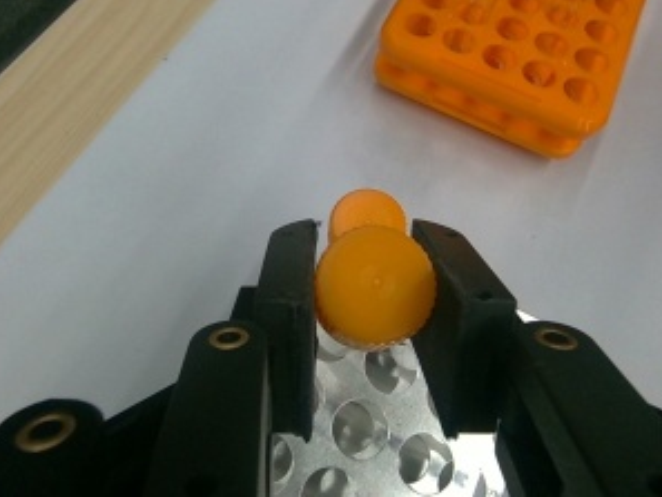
Jaw opening for the orange-capped tube at (375, 288) (m)?
-> 0.021 m
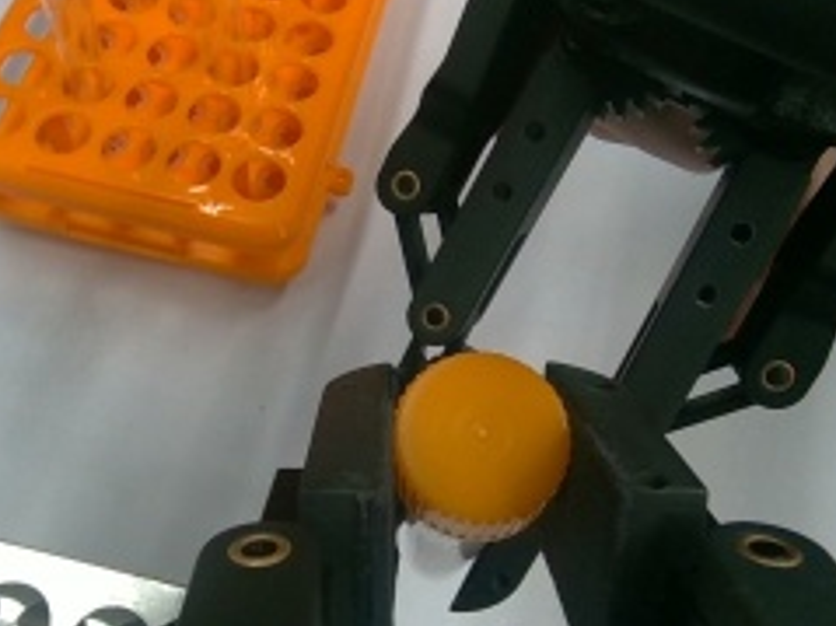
Jaw opening for the orange cap at (480, 435) (m)?
-> 0.020 m
